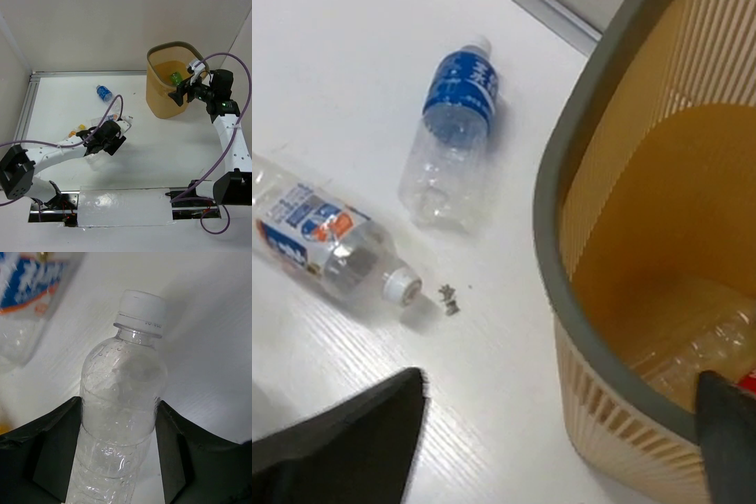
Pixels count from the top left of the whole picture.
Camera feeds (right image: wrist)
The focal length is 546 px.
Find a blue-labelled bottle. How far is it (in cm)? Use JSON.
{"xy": [449, 130], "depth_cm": 51.5}
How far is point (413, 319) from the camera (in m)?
0.468
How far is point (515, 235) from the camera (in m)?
0.510
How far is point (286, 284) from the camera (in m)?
0.470
